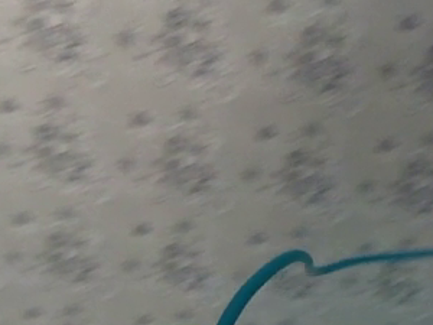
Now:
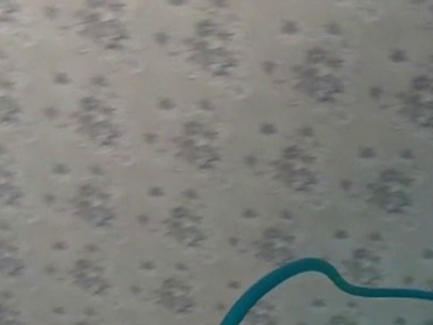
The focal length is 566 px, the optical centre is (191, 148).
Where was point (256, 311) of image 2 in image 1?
out of view
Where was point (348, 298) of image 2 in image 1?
out of view
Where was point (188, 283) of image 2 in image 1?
out of view
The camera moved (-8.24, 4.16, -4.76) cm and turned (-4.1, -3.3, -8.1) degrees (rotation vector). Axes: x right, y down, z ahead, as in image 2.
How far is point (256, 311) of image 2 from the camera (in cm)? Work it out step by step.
Match in image 1: out of view, so can't triangulate
Depth ~ 56.8 cm
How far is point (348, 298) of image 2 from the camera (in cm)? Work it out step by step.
Match in image 1: out of view, so can't triangulate
Depth ~ 55.3 cm
